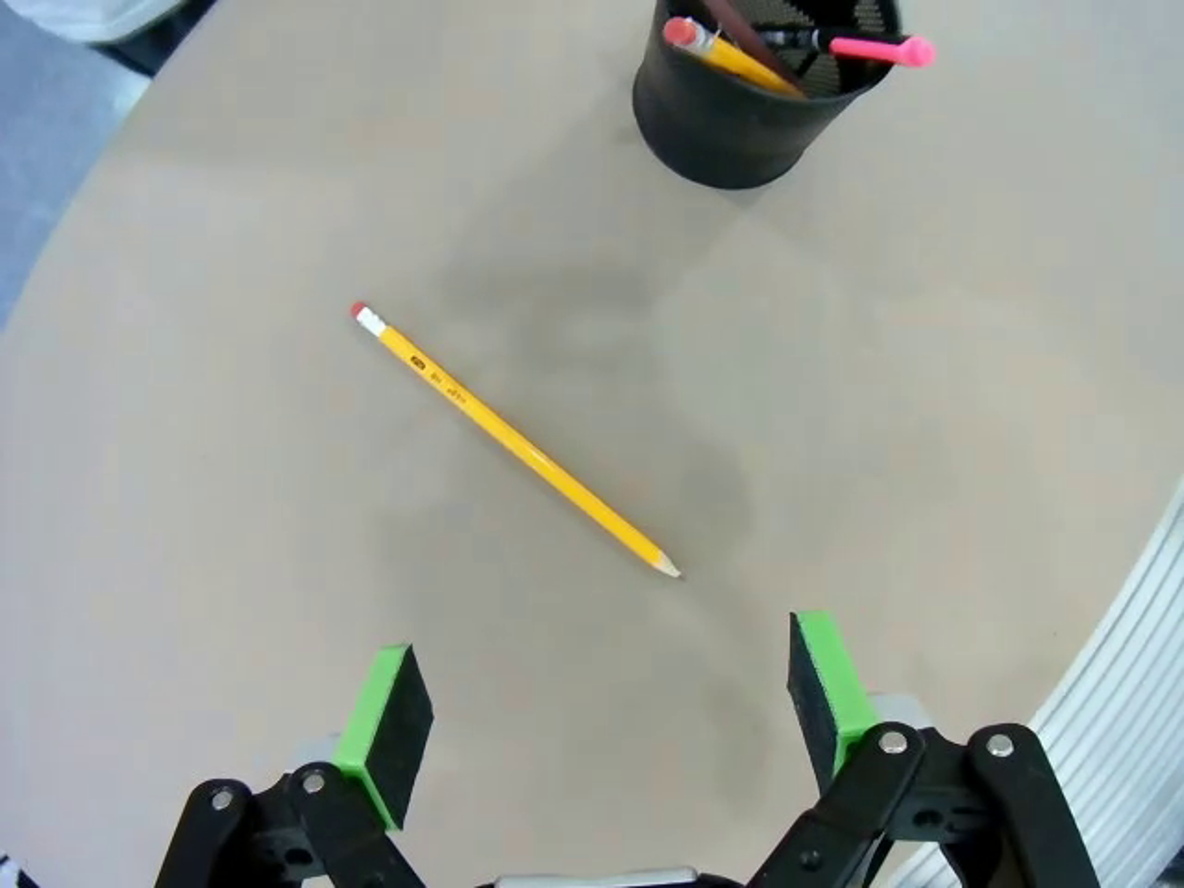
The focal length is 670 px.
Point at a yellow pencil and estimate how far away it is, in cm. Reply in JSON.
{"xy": [404, 350], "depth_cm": 27.7}
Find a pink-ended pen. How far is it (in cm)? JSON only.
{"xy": [840, 41], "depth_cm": 17.9}
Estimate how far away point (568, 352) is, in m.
0.284
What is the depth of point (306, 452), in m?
0.285
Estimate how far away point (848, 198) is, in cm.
28.0
